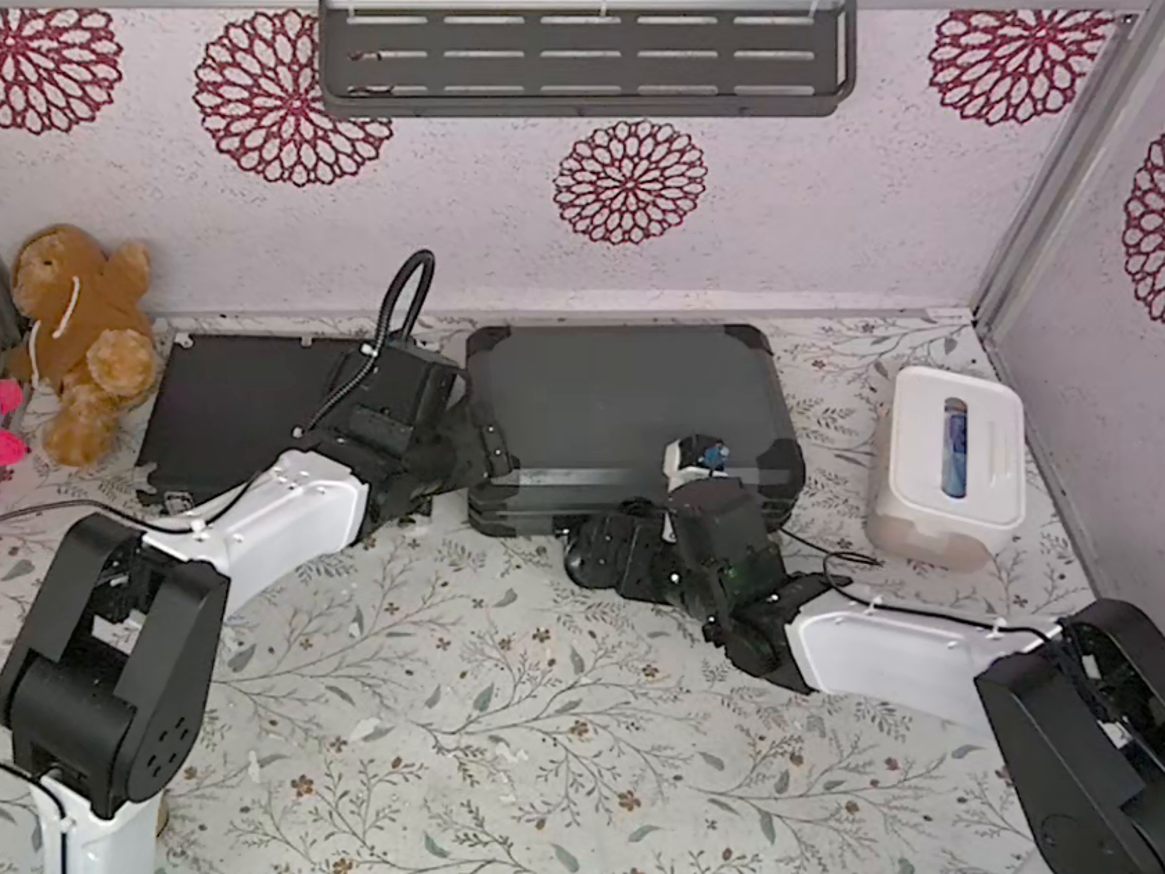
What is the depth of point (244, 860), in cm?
84.8
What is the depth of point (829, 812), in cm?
87.2
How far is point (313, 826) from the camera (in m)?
0.865
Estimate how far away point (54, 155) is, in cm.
110.9
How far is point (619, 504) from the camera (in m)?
0.998
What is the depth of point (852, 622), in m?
0.638
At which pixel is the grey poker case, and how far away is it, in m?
(590, 417), 1.008 m
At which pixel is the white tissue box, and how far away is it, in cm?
(953, 484), 101.5 cm
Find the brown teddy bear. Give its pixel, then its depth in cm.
(89, 352), 100.6 cm
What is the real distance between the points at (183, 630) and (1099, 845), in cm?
44.5
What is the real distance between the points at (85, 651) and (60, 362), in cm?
63.6
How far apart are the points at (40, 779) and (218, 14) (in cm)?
72.4
